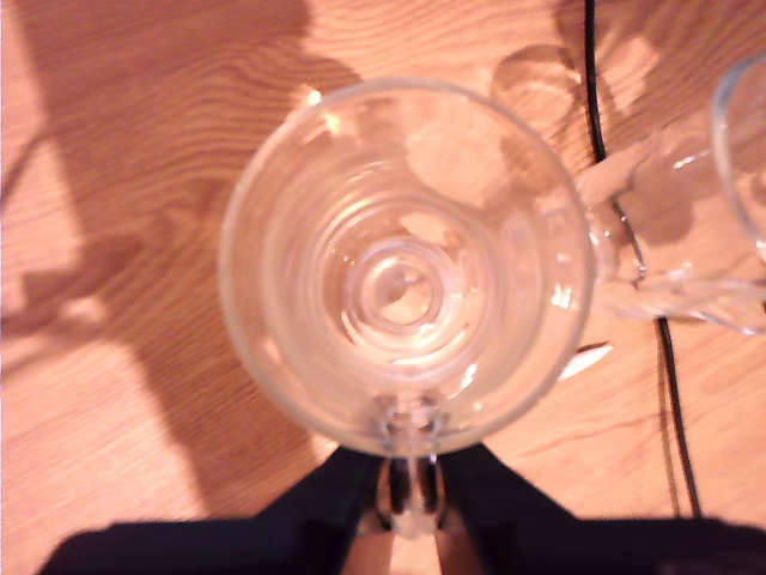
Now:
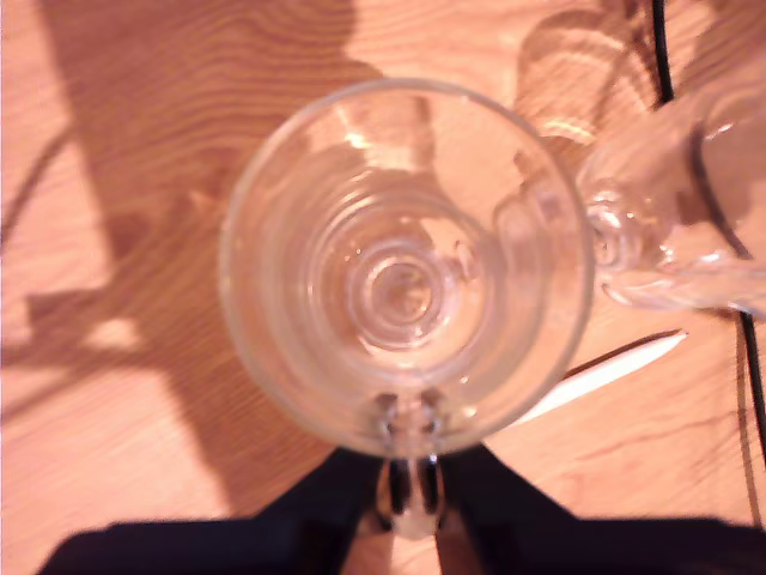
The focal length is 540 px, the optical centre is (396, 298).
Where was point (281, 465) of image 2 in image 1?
[256, 462]
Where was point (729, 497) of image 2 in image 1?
[653, 490]
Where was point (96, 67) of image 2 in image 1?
[95, 105]
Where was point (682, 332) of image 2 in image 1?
[610, 344]
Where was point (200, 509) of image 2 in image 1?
[181, 505]
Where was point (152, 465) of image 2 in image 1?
[138, 462]
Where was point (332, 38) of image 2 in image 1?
[308, 85]
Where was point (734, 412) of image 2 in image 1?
[656, 414]
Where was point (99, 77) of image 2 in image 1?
[98, 113]
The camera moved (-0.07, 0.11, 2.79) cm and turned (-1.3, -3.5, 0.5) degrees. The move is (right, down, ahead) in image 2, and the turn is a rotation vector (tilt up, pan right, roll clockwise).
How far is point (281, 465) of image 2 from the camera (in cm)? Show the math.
Same point in image 1: (256, 462)
Lens distortion: small
Corrected for the turn = (256, 462) rotated by (1.3, 3.5, -0.5) degrees = (293, 448)
Shift in y = 448 - 465 = -17 px
Pixels from centre = 448 - 298 = 150 px
Depth = (focal length × move down - pixels from centre × move ahead) / shift = (540 × 0.11 - 150 × 2.79) / (-17) = (59.4 - 418.5) / (-17) = -359.1 / (-17) = 21.1 cm
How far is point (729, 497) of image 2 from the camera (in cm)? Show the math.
Same point in image 1: (653, 490)
Lens distortion: small
Corrected for the turn = (653, 490) rotated by (1.3, 3.5, -0.5) degrees = (694, 480)
Shift in x = 694 - 729 = -35 px
Pixels from centre = 694 - 396 = 298 px
Depth = (focal length × move right - pixels from centre × move ahead) / shift = (540 × (-0.07) - 298 × 2.79) / (-35) = (-37.8 - 831.42) / (-35) = -869.22 / (-35) = 24.8 cm
